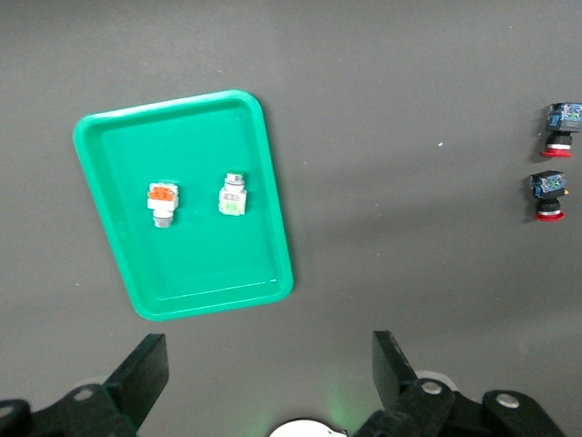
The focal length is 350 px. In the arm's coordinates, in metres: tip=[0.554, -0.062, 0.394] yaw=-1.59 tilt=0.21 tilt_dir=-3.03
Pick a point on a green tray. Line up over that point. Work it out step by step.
Green tray: pixel (215, 261)
Spot straight below the gripper: (279, 187)
Offset right in the picture ≈ -0.111 m
Offset up in the picture ≈ -0.122 m
Picture right, in the arm's axes = (cos(yaw), sin(yaw)) = (cos(-1.59), sin(-1.59)) = (-0.019, -1.000)
Picture up, in the arm's axes = (-sin(yaw), cos(yaw)) = (1.000, -0.019)
Move = offset right × picture right + offset up × picture up = -0.111 × (-0.019, -1.000) + (-0.122) × (1.000, -0.019) = (-0.120, 0.113) m
Target = tip + move = (0.554, -0.062) + (-0.120, 0.113) = (0.434, 0.051) m
Length of the move = √((-0.120)² + 0.113²) = 0.165 m
Lined up before the move (within 0.02 m)? 0.165 ≥ 0.02, so no
